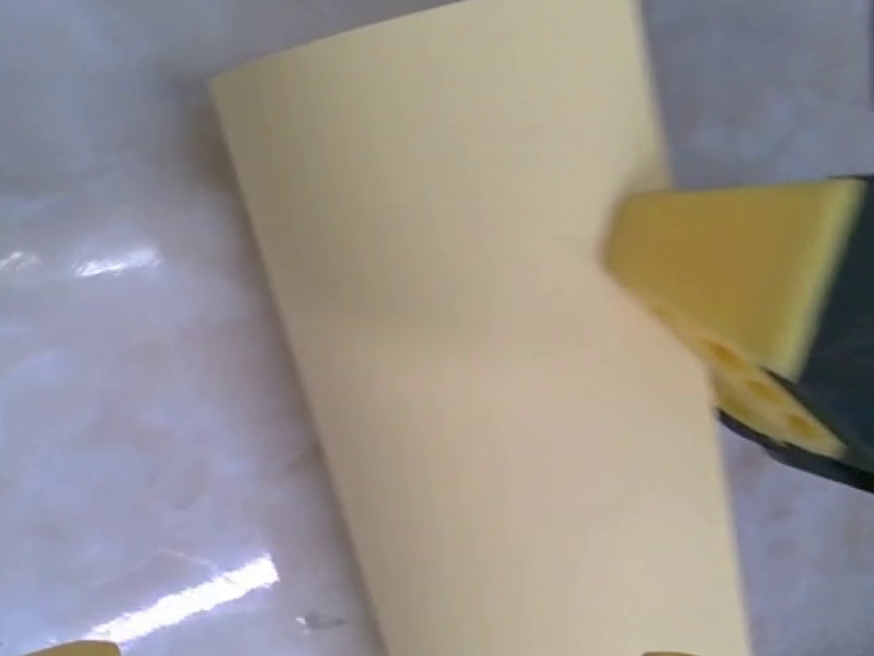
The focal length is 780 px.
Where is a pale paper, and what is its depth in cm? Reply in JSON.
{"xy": [435, 161], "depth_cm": 13.7}
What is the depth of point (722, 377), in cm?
15.1
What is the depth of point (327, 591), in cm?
20.6
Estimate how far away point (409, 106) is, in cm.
13.4
